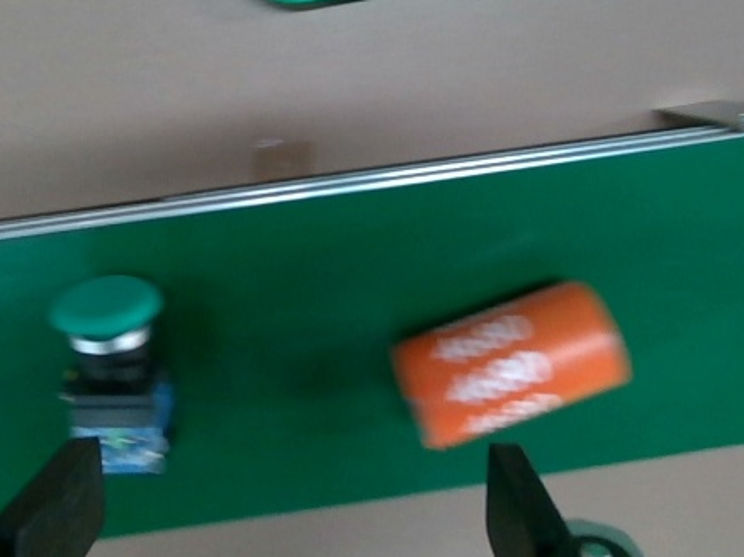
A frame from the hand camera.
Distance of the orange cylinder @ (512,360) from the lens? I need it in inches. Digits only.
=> 10.3
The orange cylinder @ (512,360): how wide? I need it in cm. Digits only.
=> 4.7
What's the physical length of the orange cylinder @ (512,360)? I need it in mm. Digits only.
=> 89
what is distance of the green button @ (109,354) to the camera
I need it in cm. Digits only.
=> 25.7
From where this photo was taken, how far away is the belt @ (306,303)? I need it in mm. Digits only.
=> 276
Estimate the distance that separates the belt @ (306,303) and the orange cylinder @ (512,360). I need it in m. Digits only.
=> 0.086
